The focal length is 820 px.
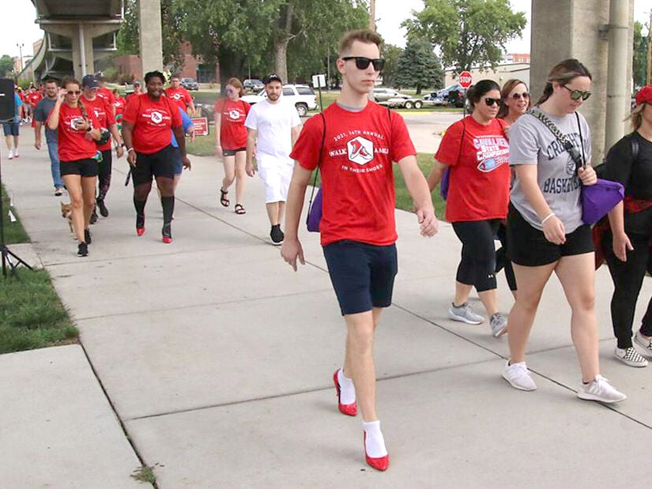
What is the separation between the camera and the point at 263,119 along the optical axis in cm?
917

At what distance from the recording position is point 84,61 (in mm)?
47090

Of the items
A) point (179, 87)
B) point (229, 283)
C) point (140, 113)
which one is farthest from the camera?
point (179, 87)

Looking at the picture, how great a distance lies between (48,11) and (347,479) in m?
47.4

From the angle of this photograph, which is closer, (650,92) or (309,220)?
(309,220)

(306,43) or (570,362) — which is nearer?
(570,362)

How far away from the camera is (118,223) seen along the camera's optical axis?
35.1ft

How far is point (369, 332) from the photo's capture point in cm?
380

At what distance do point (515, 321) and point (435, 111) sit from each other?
52.2 metres

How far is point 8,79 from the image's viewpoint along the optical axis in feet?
23.3

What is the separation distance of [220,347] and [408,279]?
7.81ft

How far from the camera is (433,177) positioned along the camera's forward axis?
5560 millimetres

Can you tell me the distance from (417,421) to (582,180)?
1.52 meters

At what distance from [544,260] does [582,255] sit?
0.19 m

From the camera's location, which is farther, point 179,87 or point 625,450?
point 179,87

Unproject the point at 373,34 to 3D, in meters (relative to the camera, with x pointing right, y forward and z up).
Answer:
(0.22, 3.78, 0.97)

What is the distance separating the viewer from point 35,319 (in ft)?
19.7

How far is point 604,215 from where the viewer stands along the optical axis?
4340 millimetres

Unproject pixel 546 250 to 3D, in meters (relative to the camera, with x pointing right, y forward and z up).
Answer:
(1.17, 4.34, -0.03)

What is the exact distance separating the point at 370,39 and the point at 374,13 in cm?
3035

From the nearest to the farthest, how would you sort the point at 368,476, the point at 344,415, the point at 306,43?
the point at 368,476 < the point at 344,415 < the point at 306,43

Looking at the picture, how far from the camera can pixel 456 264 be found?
7.95m

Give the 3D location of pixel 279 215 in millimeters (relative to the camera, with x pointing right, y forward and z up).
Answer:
(-518, 9154, 325)
